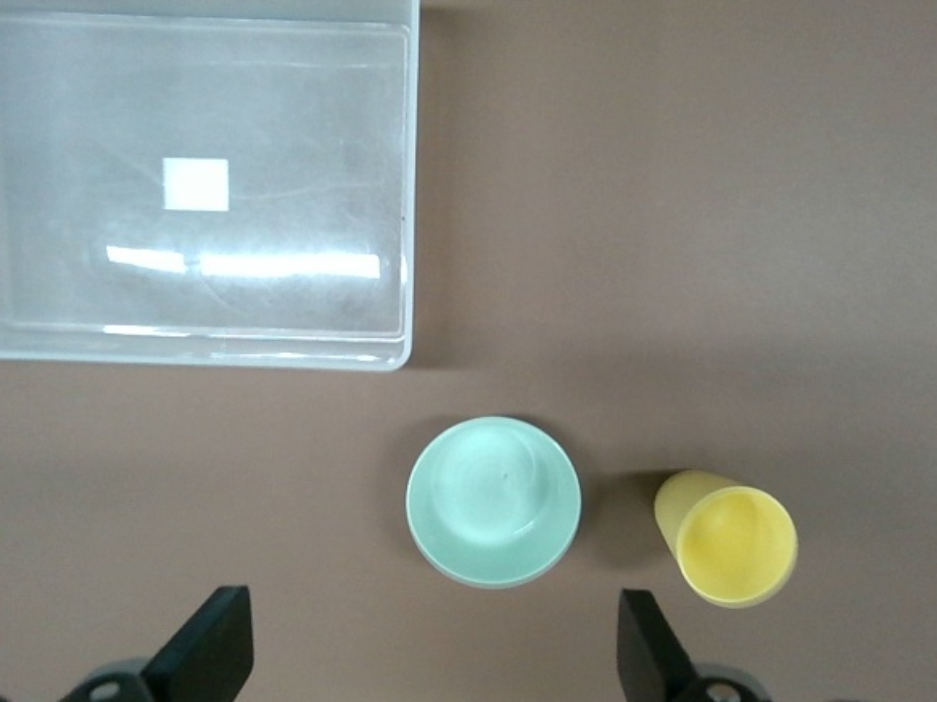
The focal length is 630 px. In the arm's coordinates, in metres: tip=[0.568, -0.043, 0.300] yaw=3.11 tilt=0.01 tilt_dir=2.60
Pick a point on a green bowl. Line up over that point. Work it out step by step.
Green bowl: at (495, 499)
Where the gripper would land: (457, 440)
Error right in the image ≈ 0.027 m
Error up in the image ≈ -0.045 m
Image right, in the arm's axes = (cos(yaw), sin(yaw)) = (cos(3.11), sin(3.11)) = (-1.000, 0.032)
Image up, in the arm's axes = (-sin(yaw), cos(yaw)) = (-0.032, -1.000)
Move = error right × image right + error up × image up = 0.027 × (-1.000, 0.032) + (-0.045) × (-0.032, -1.000) = (-0.026, 0.046) m
Target = tip + move = (0.568, -0.043) + (-0.026, 0.046) = (0.542, 0.003) m
Length of the move = √((-0.026)² + 0.046²) = 0.053 m
Lined up before moving (within 0.02 m)? 0.053 ≥ 0.02, so no
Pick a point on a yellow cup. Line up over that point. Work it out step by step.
Yellow cup: at (731, 536)
Where the gripper would land: (457, 440)
Error right in the image ≈ 0.190 m
Error up in the image ≈ -0.067 m
Image right, in the arm's axes = (cos(yaw), sin(yaw)) = (cos(3.11), sin(3.11)) = (-1.000, 0.032)
Image up, in the arm's axes = (-sin(yaw), cos(yaw)) = (-0.032, -1.000)
Move = error right × image right + error up × image up = 0.190 × (-1.000, 0.032) + (-0.067) × (-0.032, -1.000) = (-0.188, 0.073) m
Target = tip + move = (0.568, -0.043) + (-0.188, 0.073) = (0.380, 0.030) m
Length of the move = √((-0.188)² + 0.073²) = 0.202 m
Lined up before moving (within 0.02 m)? 0.202 ≥ 0.02, so no
